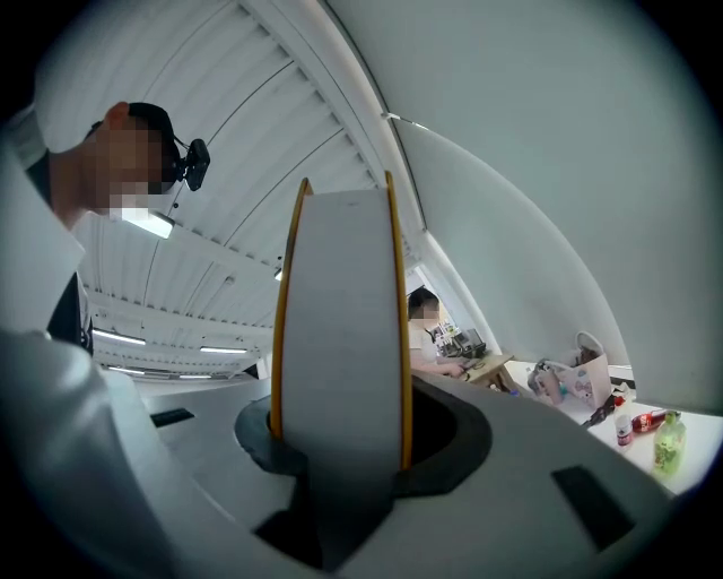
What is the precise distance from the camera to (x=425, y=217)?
81.36 inches

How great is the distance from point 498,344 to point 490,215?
1.953 m

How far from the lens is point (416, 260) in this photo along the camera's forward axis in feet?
11.188

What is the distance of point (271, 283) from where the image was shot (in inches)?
101.73

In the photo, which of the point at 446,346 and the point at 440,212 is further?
the point at 446,346

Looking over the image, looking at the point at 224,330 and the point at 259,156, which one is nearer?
the point at 259,156

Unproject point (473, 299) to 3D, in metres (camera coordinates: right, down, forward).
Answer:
(1.444, 0.206, 1.976)

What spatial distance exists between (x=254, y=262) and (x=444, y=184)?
7.470 feet

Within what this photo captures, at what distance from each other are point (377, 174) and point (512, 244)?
1385 mm

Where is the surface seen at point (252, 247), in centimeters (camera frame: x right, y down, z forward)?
(-134.5, -44.3, 187.4)

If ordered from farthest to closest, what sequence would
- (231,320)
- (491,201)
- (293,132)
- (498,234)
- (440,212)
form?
(231,320) > (440,212) > (293,132) > (498,234) > (491,201)

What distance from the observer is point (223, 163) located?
1.020 meters

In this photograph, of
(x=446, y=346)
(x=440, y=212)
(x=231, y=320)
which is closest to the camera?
(x=440, y=212)

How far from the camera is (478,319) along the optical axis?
1843 mm

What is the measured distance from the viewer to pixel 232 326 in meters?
3.068

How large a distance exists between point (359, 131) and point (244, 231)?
5.062ft

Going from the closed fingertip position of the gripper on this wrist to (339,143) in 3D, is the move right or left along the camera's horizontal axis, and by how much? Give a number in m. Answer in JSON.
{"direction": "left", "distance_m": 0.201}

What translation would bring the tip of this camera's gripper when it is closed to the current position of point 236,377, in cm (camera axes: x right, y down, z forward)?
(-503.7, 373.5, 536.9)

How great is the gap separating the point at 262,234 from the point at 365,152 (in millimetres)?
1427

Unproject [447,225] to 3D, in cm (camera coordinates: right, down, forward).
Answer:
(84.9, -56.9, 154.2)

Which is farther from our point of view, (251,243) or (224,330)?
(224,330)

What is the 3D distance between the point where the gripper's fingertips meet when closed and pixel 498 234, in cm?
117.8

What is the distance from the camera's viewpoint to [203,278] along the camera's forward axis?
186.8 centimetres

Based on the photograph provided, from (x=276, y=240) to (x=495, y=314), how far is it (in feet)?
8.807

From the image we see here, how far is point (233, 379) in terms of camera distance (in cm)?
538.5

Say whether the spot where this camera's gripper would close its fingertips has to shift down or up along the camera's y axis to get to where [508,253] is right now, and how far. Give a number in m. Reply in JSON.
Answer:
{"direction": "up", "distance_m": 0.233}

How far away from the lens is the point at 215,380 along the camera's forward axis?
4.778m
